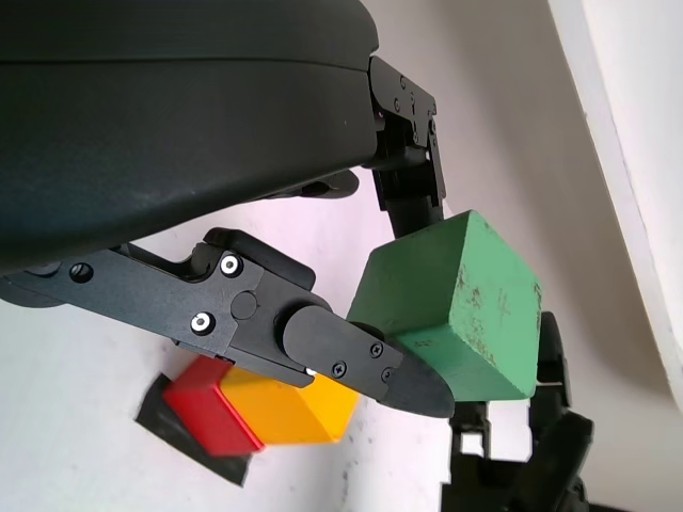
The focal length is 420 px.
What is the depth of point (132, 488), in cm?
20.3
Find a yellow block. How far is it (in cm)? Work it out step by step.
Position in the image: (283, 413)
Endpoints: (231, 404), (350, 414)
Apparent size = √((350 − 231)² + (414 − 404)²) = 119 px
Physical size ≈ 5.9 cm
Depth = focal length × physical size / apparent size = 420 × 5.9 / 119 = 20.8 cm
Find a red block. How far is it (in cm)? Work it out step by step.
Position in the image: (193, 395)
Endpoints: (191, 364), (226, 455)
Apparent size = √((226 − 191)² + (455 − 364)²) = 97 px
Physical size ≈ 5.3 cm
Depth = focal length × physical size / apparent size = 420 × 5.3 / 97 = 22.9 cm
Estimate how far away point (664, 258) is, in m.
0.566
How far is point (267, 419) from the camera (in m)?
0.202
